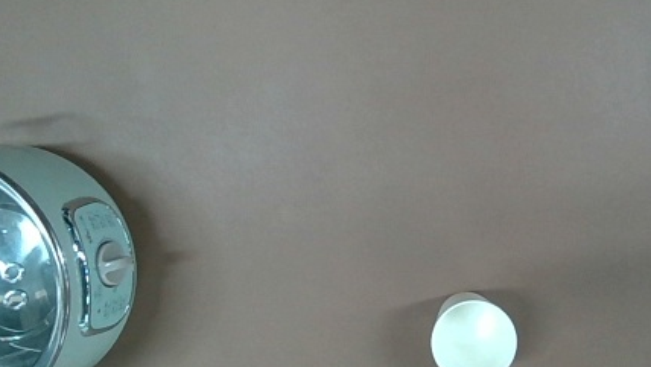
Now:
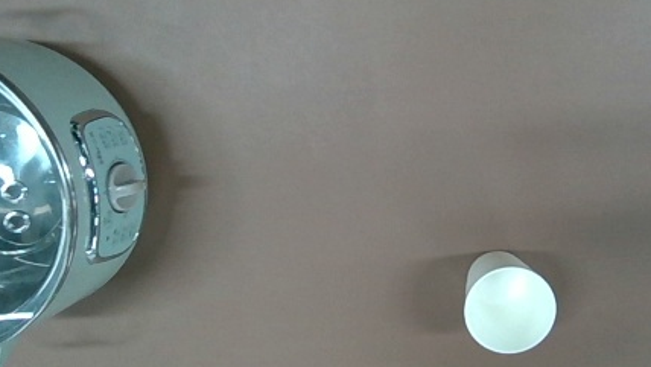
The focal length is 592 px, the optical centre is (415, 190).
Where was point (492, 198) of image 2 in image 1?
[451, 243]
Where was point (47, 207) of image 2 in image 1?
[44, 292]
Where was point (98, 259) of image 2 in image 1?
[91, 331]
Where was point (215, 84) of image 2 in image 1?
[192, 167]
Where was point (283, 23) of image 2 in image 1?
[248, 107]
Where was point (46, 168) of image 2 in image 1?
[45, 259]
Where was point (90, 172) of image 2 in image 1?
[81, 255]
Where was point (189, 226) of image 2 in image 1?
[176, 298]
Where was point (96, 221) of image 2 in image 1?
[88, 299]
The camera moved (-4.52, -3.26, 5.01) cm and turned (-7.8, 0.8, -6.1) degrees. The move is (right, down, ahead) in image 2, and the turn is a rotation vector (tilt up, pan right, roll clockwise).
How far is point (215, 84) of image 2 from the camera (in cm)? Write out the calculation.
In image 1: (192, 167)
Lens distortion: small
With the camera's turn undone = (192, 167) rotated by (7.8, -0.8, 6.1) degrees = (187, 60)
Parallax in x = 187 − 215 = -28 px
Pixels from centre = 187 − 415 = -228 px
Depth = (focal length × move right − pixels from centre × move ahead) / parallax = (592 × (-4.52) − (-228) × 5.01) / (-28) = (-2675.84 − (-1142.28)) / (-28) = -1533.56 / (-28) = 54.8 cm
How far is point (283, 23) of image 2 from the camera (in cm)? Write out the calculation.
In image 1: (248, 107)
Lens distortion: small
With the camera's turn undone = (248, 107) rotated by (7.8, -0.8, 6.1) degrees = (248, 4)
Parallax in x = 248 − 283 = -35 px
Pixels from centre = 248 − 415 = -167 px
Depth = (focal length × move right − pixels from centre × move ahead) / parallax = (592 × (-4.52) − (-167) × 5.01) / (-35) = (-2675.84 − (-836.67)) / (-35) = -1839.17 / (-35) = 52.5 cm
